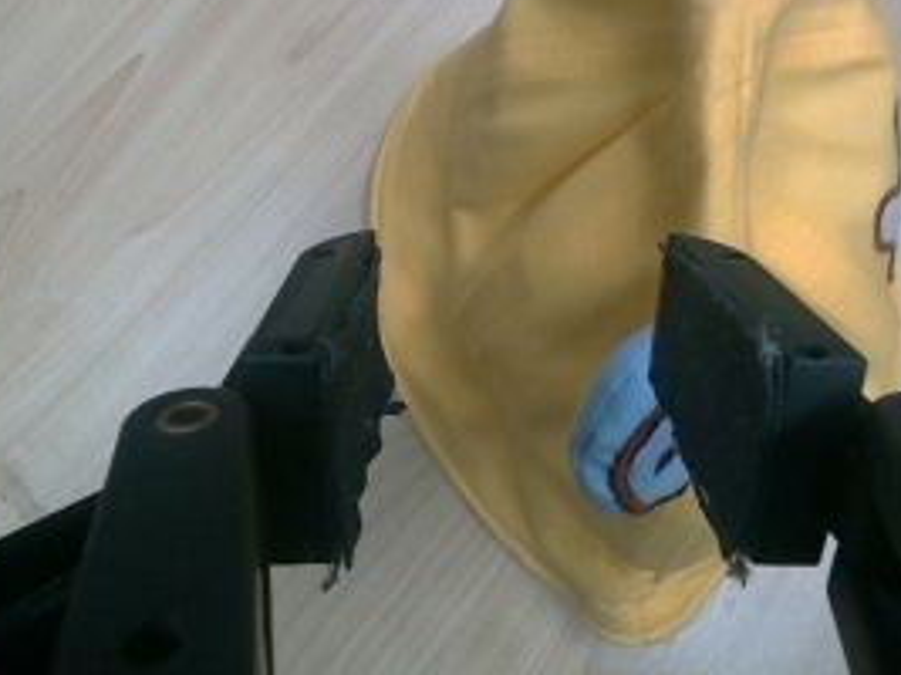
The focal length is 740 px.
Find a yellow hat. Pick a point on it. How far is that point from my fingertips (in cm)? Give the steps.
Where the fingertips would meet: pixel (514, 319), depth ≈ 11.4 cm
Yellow hat: pixel (528, 153), depth ≈ 20.2 cm
Ahead = object depth - fingertip depth = 20.2 - 11.4 = 8.8 cm
Right of the fingertips ≈ 1.1 cm
Down from the fingertips ≈ -4.0 cm
Straight-line distance = sqrt(ahead^2 + right^2 + down^2) = sqrt(8.8^2 + 1.1^2 + (-4.0)^2) = 9.7 cm
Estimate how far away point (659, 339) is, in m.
0.104
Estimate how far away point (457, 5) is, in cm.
29.4
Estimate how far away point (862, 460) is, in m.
0.070
